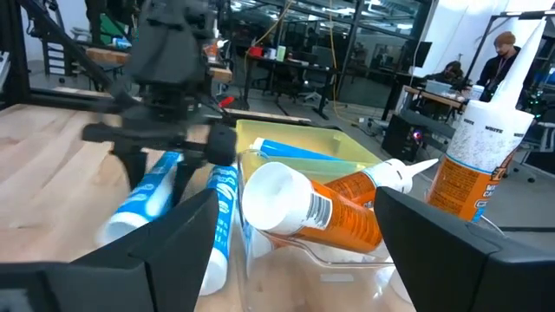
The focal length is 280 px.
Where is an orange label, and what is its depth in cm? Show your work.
Location: (351, 233)
Edges: (334, 246), (350, 200)
Span in the image = √((350 - 334)² + (246 - 200)²) = 49 px
True span ≈ 4.1 cm
Depth = focal length × true span / span in the image = 280 × 4.1 / 49 = 23.4 cm
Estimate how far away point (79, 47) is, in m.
0.603
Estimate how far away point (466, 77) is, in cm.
353.4
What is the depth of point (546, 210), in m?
2.883
